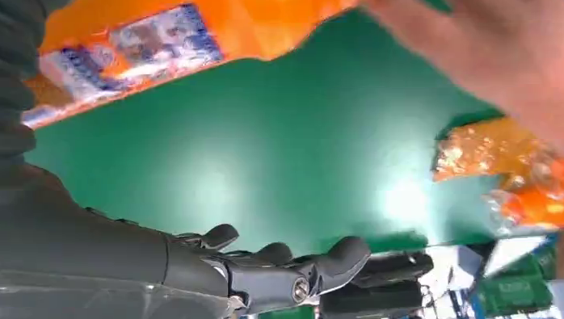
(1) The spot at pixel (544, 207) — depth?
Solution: Approx. 47.8 centimeters
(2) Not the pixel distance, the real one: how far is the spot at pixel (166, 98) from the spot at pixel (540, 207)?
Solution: Approx. 50.4 centimeters
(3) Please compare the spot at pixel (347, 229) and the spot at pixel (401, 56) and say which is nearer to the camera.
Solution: The spot at pixel (401, 56)
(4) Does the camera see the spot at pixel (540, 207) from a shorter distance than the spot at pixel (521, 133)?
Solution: No
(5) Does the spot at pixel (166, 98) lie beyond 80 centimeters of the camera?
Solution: No
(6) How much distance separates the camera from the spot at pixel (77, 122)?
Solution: Approx. 33.8 centimeters
